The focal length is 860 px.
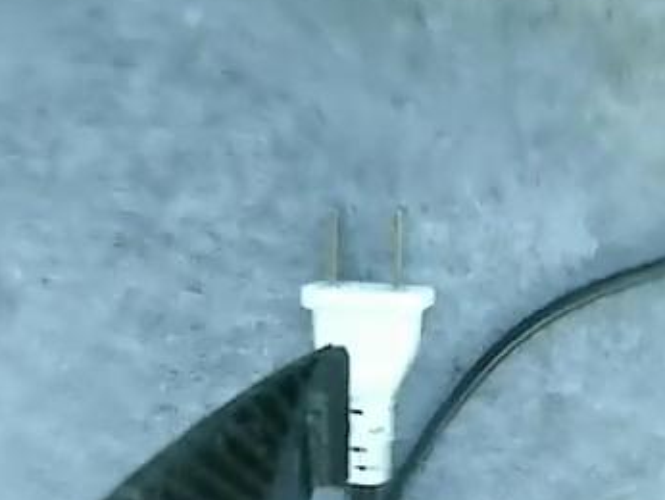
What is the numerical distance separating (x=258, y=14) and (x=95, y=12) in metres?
0.033

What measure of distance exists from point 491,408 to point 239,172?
0.223 ft

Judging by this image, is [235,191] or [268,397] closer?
[268,397]

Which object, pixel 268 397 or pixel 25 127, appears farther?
pixel 25 127

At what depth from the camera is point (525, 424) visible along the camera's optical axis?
16.8 centimetres

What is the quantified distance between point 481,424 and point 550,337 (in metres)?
0.022

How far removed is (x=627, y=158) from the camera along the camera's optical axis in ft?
0.510

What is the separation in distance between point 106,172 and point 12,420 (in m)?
0.058

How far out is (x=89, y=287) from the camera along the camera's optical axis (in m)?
0.184

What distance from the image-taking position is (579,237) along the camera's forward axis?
16.0cm

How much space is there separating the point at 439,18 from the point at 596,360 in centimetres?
7.1

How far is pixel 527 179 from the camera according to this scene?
160mm

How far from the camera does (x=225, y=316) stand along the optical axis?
7.04 inches

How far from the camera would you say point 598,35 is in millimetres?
153

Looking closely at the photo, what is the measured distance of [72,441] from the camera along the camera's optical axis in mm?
191

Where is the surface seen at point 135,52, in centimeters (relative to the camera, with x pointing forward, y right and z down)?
(17.4, -3.8, -3.9)

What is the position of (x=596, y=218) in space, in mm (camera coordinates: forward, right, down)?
(159, 49, -6)

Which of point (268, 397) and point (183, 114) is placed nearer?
point (268, 397)

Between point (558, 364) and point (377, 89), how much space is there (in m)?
0.063

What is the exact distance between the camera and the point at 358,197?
6.63 inches

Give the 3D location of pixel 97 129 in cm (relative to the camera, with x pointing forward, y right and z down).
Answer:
(17.8, -4.7, -2.4)
